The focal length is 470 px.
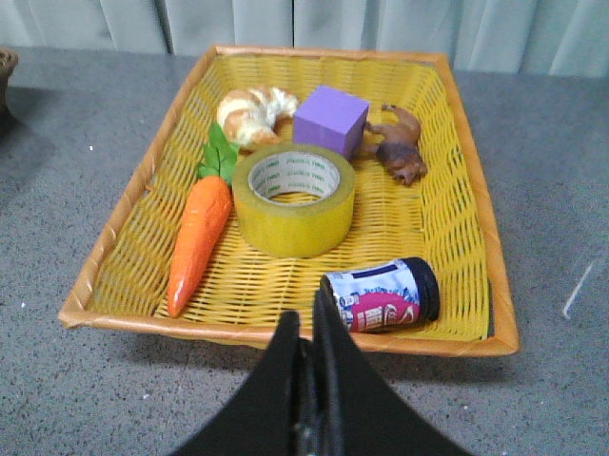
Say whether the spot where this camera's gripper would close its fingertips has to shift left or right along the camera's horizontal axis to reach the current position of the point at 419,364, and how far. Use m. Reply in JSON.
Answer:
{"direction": "right", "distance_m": 0.083}

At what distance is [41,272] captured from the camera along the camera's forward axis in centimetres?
41.0

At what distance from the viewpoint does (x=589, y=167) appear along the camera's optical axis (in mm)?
523

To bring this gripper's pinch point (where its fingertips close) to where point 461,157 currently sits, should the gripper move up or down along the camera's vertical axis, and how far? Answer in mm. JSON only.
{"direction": "up", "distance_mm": 86}

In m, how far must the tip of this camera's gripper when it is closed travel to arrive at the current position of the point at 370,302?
0.215

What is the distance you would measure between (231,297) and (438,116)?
28.8 centimetres

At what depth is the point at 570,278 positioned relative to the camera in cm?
40.5

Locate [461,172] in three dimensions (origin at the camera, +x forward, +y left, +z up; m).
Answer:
(0.413, -0.140, 0.039)

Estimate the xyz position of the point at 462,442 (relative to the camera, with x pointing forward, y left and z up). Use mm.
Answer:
(307, -105, -147)

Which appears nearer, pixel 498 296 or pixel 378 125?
pixel 498 296

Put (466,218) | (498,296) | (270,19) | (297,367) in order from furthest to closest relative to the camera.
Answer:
(270,19) → (466,218) → (498,296) → (297,367)

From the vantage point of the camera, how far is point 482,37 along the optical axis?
661mm

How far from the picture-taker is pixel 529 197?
0.484 metres

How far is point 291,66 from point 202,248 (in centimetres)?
27.3

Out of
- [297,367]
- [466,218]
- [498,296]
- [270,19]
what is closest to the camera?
[297,367]

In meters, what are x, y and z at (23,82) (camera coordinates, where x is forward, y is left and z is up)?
(0.661, 0.389, 0.189)

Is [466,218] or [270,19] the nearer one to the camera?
[466,218]

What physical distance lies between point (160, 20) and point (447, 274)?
0.579 m

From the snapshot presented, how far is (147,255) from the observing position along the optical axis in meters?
0.374

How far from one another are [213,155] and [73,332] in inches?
7.77

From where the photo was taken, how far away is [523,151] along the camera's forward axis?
1.783ft

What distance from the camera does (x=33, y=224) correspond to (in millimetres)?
452

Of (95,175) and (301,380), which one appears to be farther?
(95,175)

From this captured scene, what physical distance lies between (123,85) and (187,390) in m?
0.473

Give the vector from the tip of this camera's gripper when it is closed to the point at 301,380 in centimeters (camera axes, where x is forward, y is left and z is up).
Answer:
(-2.6, 0.3, 0.1)

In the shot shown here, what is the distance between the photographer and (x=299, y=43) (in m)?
0.698

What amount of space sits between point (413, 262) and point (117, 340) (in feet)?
0.758
